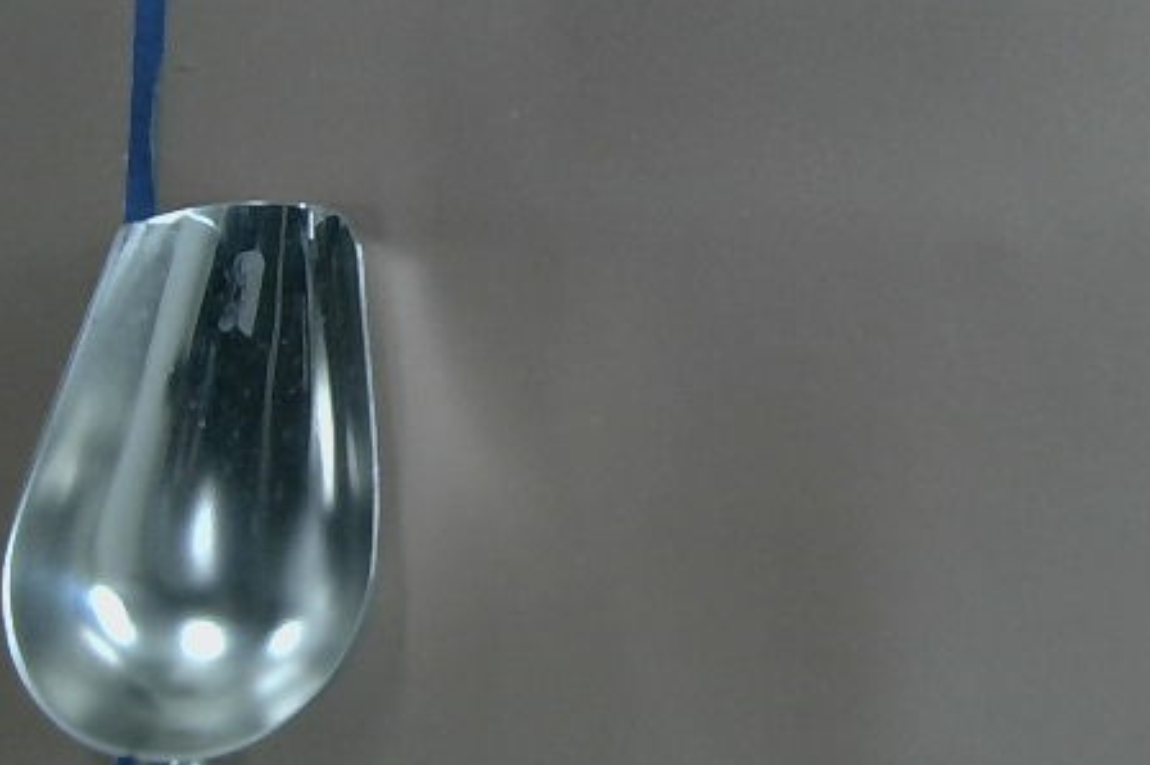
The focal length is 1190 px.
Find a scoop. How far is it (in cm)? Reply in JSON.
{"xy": [188, 566], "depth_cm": 32.0}
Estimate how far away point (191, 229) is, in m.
0.334
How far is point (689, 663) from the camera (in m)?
0.332
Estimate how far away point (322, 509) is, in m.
0.330
